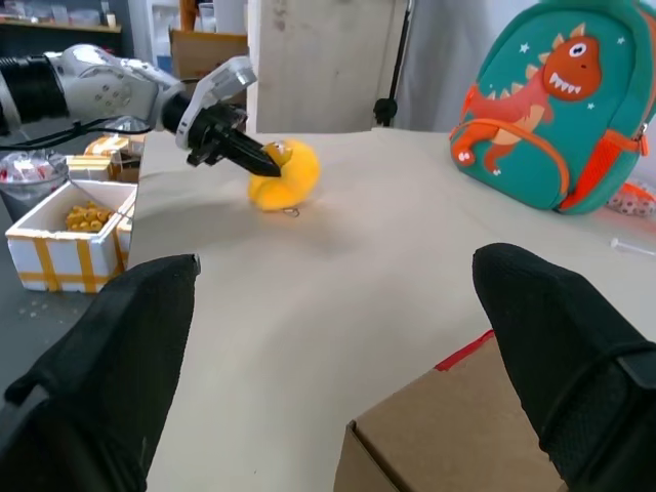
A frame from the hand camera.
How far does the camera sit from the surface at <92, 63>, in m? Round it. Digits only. 0.37
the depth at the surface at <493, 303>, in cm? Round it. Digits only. 9
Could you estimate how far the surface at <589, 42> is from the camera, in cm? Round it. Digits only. 49
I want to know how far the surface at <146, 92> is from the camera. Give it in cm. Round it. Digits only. 41
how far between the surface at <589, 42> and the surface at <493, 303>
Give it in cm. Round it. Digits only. 56
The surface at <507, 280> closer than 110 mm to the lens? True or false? True
